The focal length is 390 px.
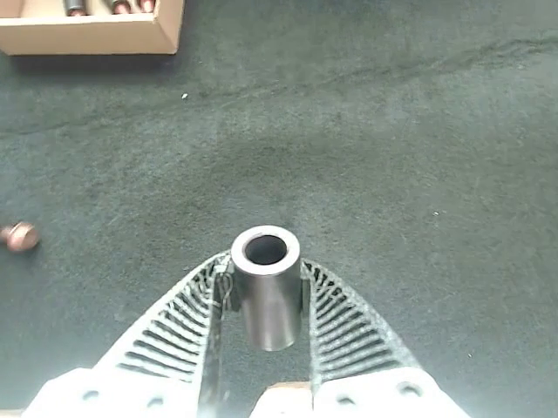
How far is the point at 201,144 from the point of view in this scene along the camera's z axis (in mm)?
305

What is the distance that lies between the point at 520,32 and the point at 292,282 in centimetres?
28.5

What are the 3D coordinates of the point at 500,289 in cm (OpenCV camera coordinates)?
(14.1, 5.4, 24.9)

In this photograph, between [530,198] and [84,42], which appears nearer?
[530,198]

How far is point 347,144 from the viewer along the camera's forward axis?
0.945 ft

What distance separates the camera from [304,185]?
0.936ft

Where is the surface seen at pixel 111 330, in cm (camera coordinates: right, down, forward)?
(-11.5, 8.9, 27.8)

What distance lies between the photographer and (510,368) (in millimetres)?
238

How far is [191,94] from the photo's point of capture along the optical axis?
318 millimetres

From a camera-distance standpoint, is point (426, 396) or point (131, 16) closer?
point (426, 396)

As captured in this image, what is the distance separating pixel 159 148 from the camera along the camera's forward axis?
0.310 meters

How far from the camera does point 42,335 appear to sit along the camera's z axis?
28.5 centimetres

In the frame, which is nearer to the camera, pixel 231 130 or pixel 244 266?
pixel 244 266

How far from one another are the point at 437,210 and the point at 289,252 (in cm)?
18.5

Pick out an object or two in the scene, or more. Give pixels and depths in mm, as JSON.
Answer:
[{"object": "sleeve", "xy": [266, 305], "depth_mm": 118}]

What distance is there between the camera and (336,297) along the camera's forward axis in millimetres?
109

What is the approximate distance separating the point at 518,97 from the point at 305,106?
0.148 metres

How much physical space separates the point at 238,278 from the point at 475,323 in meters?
0.195
